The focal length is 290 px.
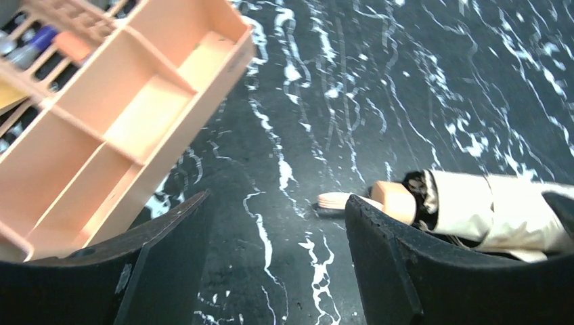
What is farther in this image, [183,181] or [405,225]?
[183,181]

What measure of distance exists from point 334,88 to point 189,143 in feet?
0.521

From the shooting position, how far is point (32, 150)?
0.674 feet

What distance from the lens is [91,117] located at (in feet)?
0.784

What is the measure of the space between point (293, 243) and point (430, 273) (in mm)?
206

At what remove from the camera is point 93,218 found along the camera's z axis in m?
0.246

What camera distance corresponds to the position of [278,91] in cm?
30.6

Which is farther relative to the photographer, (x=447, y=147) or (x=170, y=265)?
(x=447, y=147)

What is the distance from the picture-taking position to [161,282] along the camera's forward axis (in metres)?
0.089

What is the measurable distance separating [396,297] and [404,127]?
24.0cm

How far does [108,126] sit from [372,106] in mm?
254

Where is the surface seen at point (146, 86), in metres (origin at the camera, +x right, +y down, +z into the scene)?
(-0.129, -0.075, 0.277)

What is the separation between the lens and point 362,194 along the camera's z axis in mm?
277

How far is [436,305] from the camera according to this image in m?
0.063

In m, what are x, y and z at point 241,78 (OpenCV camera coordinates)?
(-0.042, -0.092, 0.311)

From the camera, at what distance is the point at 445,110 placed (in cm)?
29.9

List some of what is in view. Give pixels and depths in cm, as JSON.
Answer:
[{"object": "peach-orange file tray", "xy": [135, 101], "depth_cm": 27.2}]
